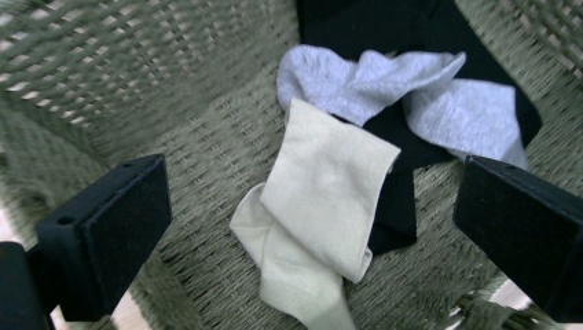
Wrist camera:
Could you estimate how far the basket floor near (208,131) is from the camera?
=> Approx. 9.6 inches
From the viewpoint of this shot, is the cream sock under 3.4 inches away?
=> No
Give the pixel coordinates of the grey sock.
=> (371,83)
